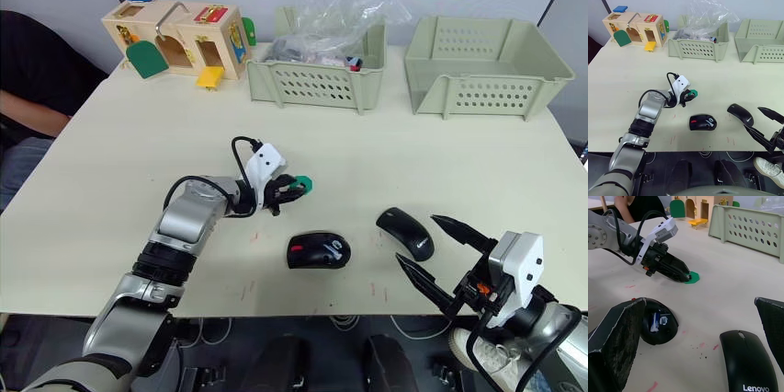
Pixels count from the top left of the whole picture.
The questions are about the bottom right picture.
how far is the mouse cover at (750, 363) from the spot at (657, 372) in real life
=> About 11.4 centimeters
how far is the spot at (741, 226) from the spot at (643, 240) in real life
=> About 30.3 centimeters
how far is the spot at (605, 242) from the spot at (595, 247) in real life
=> About 2.0 centimeters
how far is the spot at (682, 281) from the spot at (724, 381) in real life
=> About 21.9 centimeters
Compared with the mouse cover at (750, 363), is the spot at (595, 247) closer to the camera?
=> No
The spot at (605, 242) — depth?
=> About 30.4 centimeters
